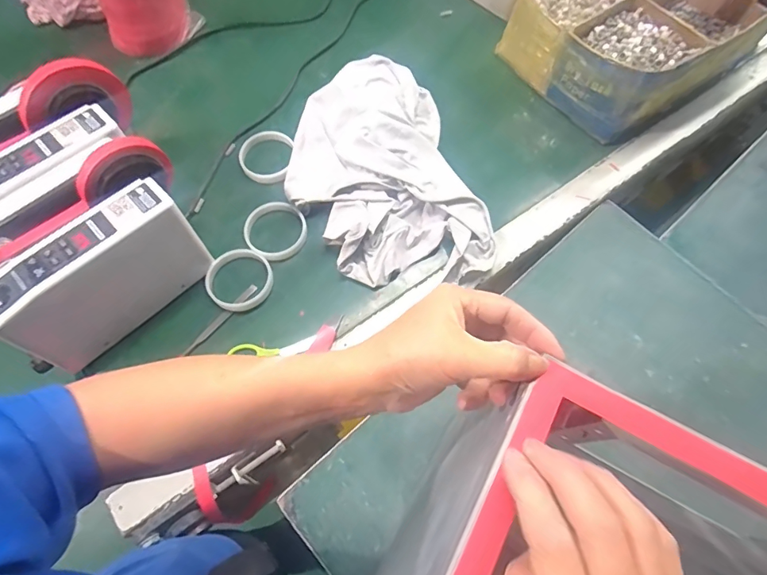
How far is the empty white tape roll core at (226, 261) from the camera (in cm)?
59.3
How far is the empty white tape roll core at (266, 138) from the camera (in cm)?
67.0
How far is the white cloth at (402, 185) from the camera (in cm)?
64.2
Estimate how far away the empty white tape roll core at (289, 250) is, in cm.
62.1
